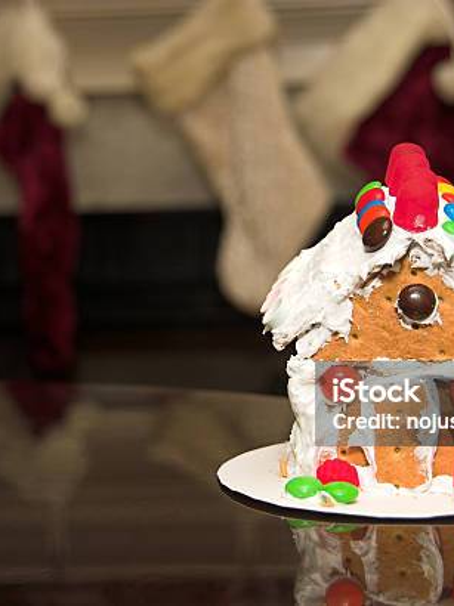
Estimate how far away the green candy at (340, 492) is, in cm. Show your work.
Edges: (322, 491), (359, 494)
Real span ≈ 2.7 cm
Apparent span = sqrt((359 - 322)^2 + (494 - 491)^2) = 37 px
Focal length ≈ 1190 px
Distance = focal length * real span / apparent span = 1190 * 2.7 / 37 = 86.8 cm
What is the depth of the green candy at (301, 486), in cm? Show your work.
Edges: (284, 487), (322, 487)
Real span ≈ 2.8 cm
Apparent span = 322 - 284 = 38 px
Distance = focal length * real span / apparent span = 1190 * 2.8 / 38 = 87.7 cm
